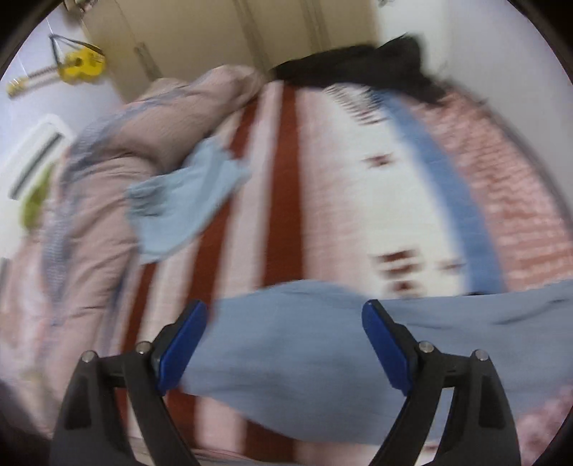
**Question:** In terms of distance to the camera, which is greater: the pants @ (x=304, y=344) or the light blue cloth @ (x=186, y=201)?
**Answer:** The light blue cloth, I'd say.

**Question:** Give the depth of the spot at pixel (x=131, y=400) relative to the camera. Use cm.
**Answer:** 4.0 cm from the camera.

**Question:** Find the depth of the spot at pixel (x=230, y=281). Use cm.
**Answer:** The camera is 31.7 cm from the spot at pixel (x=230, y=281).

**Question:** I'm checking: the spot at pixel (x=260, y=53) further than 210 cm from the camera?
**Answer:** no

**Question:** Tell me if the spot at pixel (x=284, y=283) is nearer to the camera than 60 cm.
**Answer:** yes

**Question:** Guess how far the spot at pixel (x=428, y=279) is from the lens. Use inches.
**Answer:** It's about 9.4 in away.

